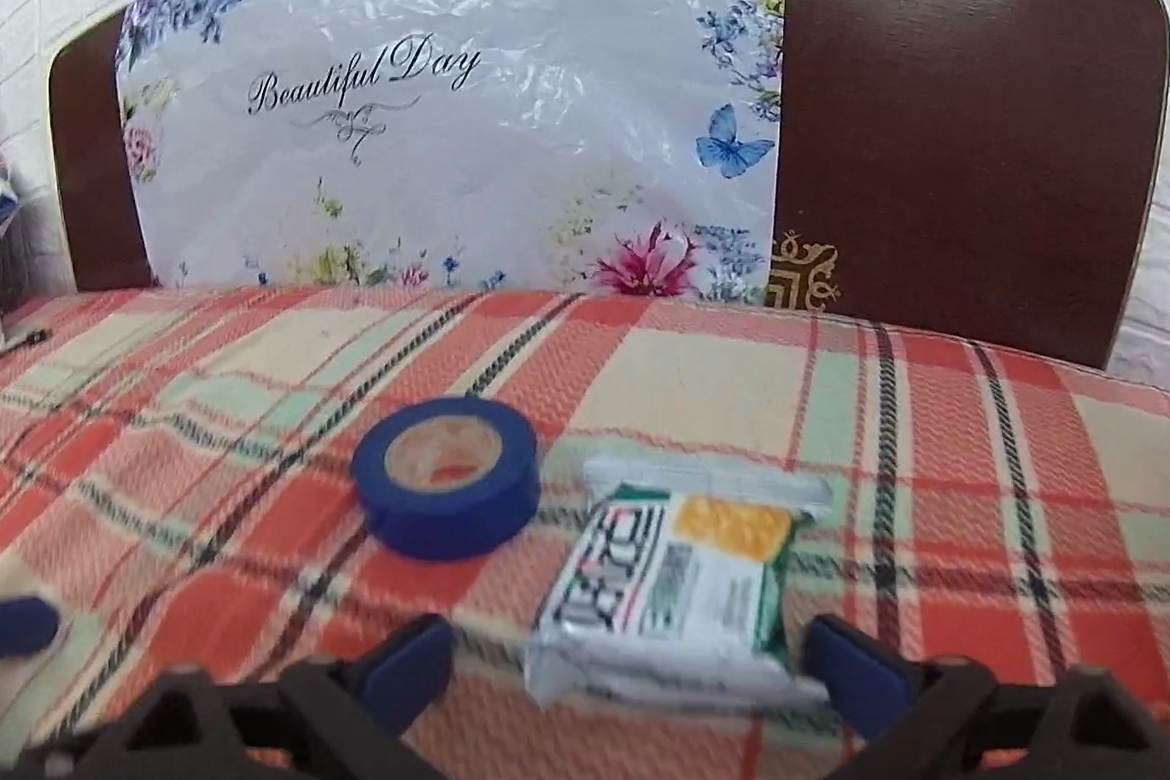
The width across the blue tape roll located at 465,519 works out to 5 cm.
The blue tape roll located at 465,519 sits 16 cm from the camera.
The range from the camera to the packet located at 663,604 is 13 cm.
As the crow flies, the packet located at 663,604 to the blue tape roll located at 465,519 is 6 cm.
